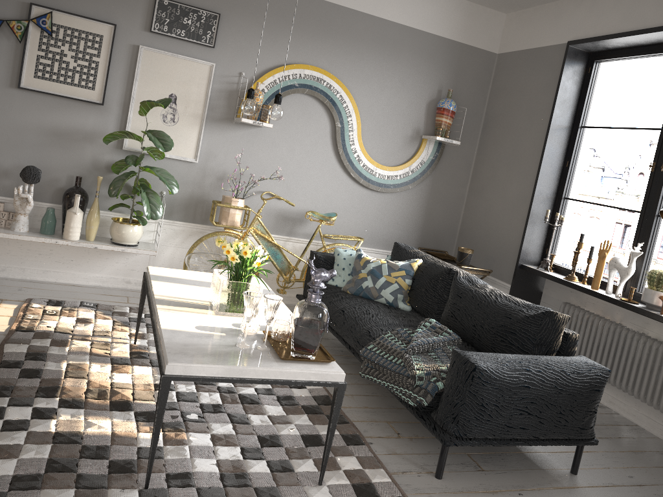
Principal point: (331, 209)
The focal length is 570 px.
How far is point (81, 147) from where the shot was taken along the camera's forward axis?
14.2 ft

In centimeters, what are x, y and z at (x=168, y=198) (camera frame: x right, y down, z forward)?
(-132, -8, 461)

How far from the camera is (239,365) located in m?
2.17

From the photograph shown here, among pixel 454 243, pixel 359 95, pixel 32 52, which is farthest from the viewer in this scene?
pixel 454 243

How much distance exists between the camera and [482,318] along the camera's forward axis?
3.27 metres

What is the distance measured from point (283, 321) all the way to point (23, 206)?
2522mm

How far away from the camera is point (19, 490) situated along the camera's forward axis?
1966 mm

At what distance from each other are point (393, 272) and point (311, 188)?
1319 millimetres

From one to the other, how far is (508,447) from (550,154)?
2.47 meters

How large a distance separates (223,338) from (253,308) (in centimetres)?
21

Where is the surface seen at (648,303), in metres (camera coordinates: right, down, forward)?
(2.03, 0.60, 3.66)

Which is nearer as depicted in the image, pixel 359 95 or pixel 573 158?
pixel 573 158

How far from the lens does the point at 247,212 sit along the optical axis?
485cm

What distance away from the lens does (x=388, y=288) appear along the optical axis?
399 cm

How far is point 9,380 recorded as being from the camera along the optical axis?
2700 millimetres

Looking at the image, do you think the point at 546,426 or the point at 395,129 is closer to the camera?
the point at 546,426

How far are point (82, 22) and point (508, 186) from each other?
3664mm

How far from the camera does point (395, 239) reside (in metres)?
5.39

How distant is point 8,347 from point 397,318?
225 cm

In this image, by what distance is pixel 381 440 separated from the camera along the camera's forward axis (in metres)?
2.90

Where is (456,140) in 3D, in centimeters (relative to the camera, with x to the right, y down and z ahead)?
(119, -66, 546)

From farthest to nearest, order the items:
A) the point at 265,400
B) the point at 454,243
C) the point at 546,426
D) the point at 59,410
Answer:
the point at 454,243 → the point at 265,400 → the point at 546,426 → the point at 59,410

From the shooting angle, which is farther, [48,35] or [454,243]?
[454,243]
